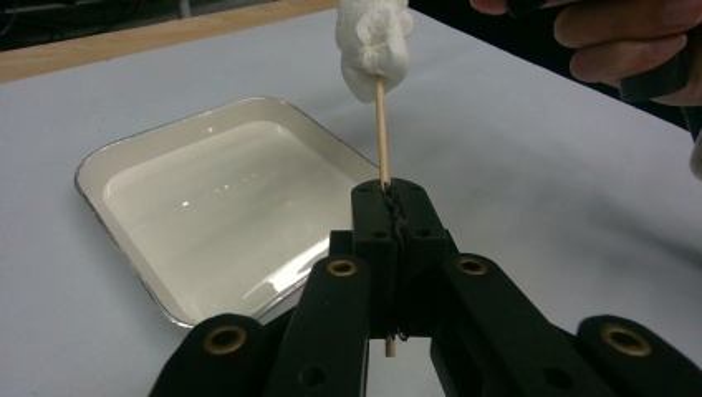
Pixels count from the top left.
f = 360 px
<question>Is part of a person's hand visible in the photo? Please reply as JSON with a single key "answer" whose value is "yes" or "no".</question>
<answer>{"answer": "yes"}</answer>
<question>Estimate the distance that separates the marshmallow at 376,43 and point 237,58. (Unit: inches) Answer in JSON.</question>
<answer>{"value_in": 11.8}</answer>
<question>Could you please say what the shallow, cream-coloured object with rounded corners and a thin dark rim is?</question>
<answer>It is a shallow tray.</answer>
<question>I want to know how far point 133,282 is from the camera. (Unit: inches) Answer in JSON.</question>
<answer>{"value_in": 7.3}</answer>
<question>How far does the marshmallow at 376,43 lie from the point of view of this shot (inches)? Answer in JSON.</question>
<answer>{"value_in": 4.0}</answer>
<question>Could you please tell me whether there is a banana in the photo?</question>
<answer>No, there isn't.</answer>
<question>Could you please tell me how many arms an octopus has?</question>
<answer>Eight arms.</answer>
